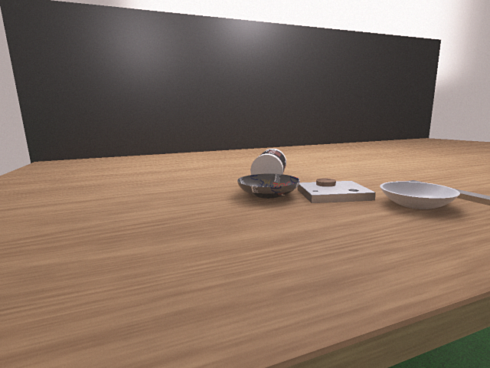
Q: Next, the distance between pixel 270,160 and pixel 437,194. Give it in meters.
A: 0.249
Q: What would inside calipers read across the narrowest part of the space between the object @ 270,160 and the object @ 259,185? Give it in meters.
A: 0.006
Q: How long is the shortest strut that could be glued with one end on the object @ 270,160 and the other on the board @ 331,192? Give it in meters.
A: 0.032
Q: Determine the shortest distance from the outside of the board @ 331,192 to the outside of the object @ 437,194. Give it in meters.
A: 0.009
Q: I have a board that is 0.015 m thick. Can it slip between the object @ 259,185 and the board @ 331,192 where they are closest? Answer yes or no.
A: No
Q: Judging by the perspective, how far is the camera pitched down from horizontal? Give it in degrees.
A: 13
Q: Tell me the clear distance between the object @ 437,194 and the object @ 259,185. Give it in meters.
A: 0.112
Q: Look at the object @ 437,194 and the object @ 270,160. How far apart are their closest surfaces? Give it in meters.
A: 0.155
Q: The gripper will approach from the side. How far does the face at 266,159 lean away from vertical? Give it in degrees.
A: 1
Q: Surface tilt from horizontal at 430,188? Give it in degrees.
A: 53
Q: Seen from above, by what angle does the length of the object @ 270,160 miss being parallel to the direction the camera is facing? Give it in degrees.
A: 12
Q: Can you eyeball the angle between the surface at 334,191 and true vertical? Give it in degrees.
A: 88
